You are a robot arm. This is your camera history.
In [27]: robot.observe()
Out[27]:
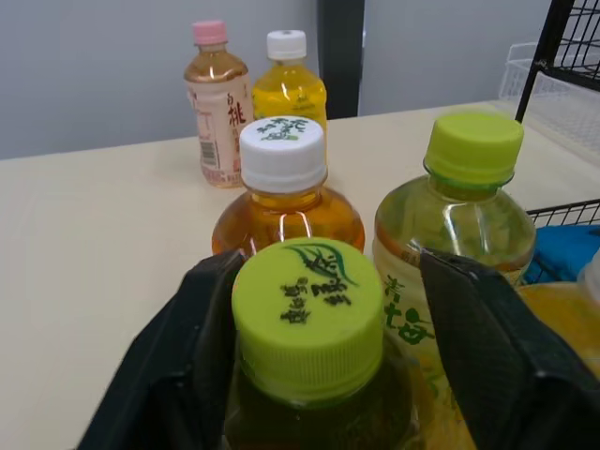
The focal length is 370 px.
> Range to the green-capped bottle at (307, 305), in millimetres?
~65 millimeters.
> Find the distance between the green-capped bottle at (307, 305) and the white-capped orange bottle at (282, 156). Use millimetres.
~62 millimeters.
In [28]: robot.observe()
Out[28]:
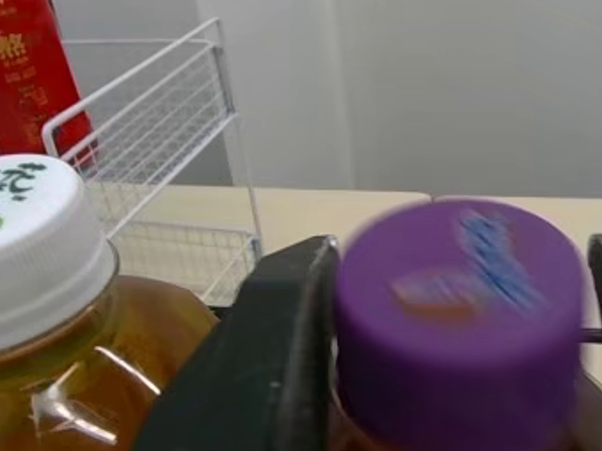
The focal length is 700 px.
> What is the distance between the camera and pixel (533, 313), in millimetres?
~72 millimeters.
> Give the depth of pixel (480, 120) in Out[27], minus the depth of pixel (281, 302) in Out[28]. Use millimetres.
52 millimeters.
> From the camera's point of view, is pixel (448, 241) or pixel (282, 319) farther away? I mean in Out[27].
Pixel (448, 241).
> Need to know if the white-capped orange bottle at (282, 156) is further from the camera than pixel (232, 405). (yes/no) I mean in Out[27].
Yes.
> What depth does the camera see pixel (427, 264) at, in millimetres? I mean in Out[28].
~81 millimeters.
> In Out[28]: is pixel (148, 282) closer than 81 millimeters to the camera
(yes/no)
No.
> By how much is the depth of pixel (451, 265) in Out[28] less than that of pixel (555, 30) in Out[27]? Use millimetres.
89 millimeters.
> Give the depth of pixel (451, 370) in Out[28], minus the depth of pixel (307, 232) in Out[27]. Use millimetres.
-59 millimeters.
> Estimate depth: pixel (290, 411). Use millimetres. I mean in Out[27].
~68 millimeters.
